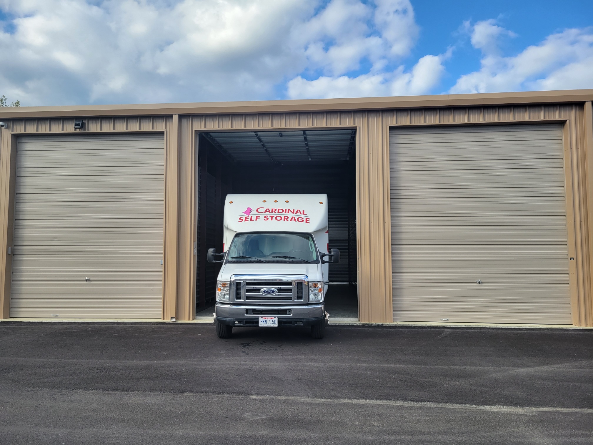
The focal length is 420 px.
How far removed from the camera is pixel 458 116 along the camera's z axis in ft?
32.9

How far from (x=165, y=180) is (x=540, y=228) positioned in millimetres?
8984

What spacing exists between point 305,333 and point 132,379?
3903mm

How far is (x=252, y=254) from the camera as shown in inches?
328

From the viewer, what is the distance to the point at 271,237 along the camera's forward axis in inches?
343

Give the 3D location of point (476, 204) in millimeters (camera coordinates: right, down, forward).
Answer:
(4283, -416, 10008)

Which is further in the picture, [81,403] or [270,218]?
[270,218]

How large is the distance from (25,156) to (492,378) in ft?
38.2

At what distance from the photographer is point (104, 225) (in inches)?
418

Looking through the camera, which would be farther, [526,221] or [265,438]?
[526,221]

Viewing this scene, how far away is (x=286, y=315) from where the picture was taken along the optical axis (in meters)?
7.23

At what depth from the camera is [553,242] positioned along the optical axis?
974 cm

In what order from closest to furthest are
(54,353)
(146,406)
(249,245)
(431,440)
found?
(431,440) → (146,406) → (54,353) → (249,245)

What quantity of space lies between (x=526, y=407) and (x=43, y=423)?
16.4 ft

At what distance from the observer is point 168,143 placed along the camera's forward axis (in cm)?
1038

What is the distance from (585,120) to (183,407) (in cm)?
1026

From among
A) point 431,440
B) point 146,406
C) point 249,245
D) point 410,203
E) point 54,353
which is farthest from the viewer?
point 410,203

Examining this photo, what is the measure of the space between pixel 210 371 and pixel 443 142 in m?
7.58

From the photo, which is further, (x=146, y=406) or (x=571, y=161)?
(x=571, y=161)

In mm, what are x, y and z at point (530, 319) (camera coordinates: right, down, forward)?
(5361, 2224, 9633)

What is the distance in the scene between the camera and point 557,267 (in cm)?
968

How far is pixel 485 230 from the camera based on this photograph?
9.93 m

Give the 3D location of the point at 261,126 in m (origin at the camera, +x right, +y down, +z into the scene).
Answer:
(-0.86, -2.34, 10.34)
